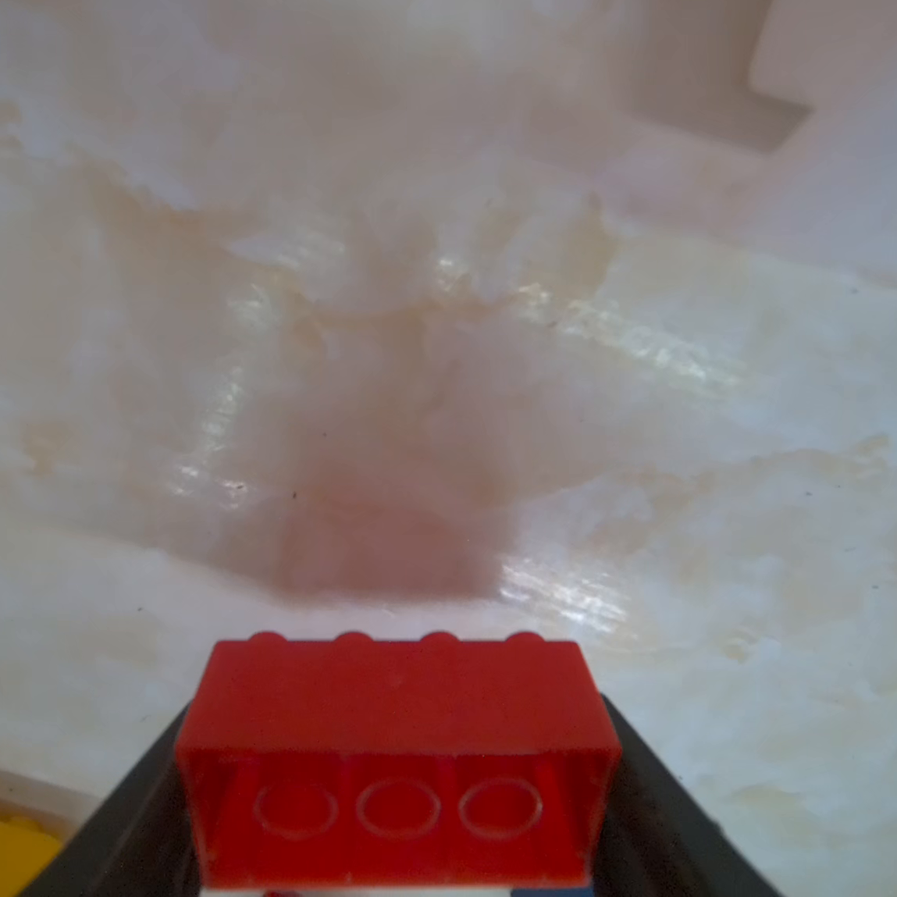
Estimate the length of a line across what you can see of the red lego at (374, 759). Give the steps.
Real size ≈ 6.2 cm
Edge pixels: (176, 761), (618, 758)
Apparent size = √((618 - 176)² + (761 - 758)²) = 442 px
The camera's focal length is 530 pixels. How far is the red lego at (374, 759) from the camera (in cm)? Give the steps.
Depth = focal length · real size / apparent size = 530 · 6.2 / 442 = 7.4 cm
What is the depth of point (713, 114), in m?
0.095
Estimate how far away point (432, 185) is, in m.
0.098
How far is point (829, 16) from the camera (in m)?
0.089
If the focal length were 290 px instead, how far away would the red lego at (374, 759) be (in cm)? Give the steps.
Depth = focal length · real size / apparent size = 290 · 6.2 / 442 = 4.1 cm
